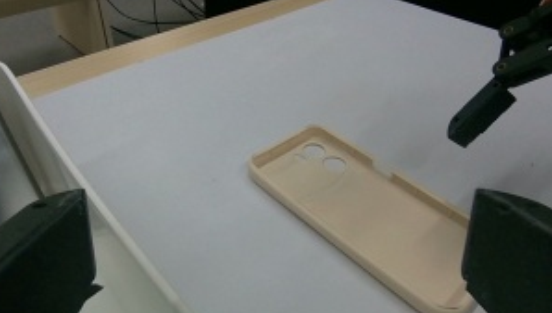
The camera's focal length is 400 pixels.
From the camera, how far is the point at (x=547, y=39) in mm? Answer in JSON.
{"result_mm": 229}
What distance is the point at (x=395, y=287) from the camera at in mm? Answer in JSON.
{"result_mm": 232}
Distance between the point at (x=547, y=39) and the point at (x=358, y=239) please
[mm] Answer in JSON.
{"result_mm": 152}
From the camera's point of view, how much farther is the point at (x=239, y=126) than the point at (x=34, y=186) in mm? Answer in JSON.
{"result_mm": 126}
